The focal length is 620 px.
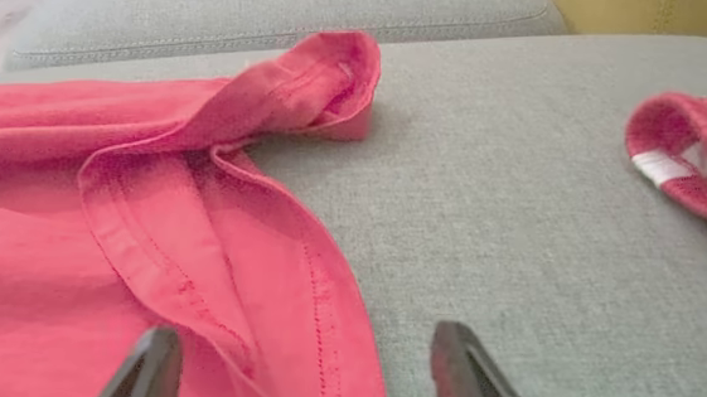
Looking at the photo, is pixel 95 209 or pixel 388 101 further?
pixel 388 101

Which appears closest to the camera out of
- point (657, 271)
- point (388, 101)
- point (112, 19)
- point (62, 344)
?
point (62, 344)

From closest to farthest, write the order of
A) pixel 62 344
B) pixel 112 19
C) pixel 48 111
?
pixel 62 344 < pixel 48 111 < pixel 112 19

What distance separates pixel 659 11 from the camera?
569 mm

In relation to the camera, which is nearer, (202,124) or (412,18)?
(202,124)

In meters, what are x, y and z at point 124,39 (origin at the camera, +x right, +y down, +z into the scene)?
(-0.210, -0.145, 0.580)

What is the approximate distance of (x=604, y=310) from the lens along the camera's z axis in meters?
0.197

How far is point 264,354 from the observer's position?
173mm

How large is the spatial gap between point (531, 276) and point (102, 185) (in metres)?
0.155

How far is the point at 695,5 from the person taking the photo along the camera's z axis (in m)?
0.555

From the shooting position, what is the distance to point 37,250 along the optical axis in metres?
0.192

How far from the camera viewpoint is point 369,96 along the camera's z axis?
275mm

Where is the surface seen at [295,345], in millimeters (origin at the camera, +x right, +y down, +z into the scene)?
(-17, 43, 176)

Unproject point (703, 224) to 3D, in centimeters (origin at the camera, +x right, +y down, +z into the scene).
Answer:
(12.5, 1.0, 23.5)

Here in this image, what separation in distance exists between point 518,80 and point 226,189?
0.189m

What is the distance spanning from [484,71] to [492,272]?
182mm

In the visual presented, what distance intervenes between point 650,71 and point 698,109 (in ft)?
0.492

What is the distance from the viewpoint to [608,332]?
0.189 metres

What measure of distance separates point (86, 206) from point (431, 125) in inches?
6.23

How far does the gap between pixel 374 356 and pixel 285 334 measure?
0.091 feet

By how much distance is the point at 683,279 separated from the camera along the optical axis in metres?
0.210

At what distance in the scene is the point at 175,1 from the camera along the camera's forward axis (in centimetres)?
61.1

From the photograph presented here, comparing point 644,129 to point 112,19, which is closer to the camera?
point 644,129
